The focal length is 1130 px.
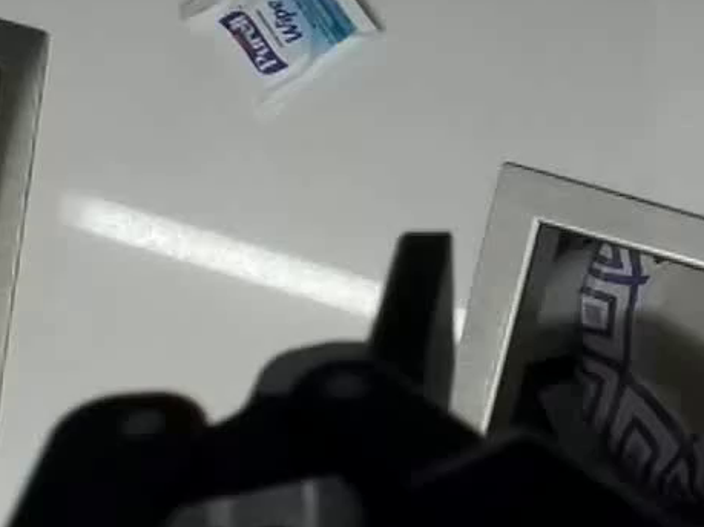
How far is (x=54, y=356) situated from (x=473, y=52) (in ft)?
0.709

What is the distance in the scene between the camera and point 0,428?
504 mm

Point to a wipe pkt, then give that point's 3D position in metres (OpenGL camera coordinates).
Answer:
(279, 14), at (-0.026, 0.092, -0.418)

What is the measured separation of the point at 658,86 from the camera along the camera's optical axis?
376 mm

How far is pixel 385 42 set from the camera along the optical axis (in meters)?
0.407

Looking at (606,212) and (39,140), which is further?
(39,140)

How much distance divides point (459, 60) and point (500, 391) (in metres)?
0.126

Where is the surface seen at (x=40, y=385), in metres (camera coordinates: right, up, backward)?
(-0.124, -0.048, -0.494)

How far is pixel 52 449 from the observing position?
11.3 centimetres

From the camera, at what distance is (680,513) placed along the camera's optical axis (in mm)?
589

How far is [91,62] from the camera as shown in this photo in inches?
17.70

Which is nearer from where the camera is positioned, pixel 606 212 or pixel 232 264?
pixel 606 212

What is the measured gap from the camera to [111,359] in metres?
0.481

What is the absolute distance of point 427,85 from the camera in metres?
0.406

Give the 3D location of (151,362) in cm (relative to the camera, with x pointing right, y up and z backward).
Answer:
(-7.8, -3.8, -47.5)

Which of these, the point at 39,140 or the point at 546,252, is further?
the point at 39,140

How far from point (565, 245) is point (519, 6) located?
0.095 metres

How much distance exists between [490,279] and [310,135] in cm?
8.6
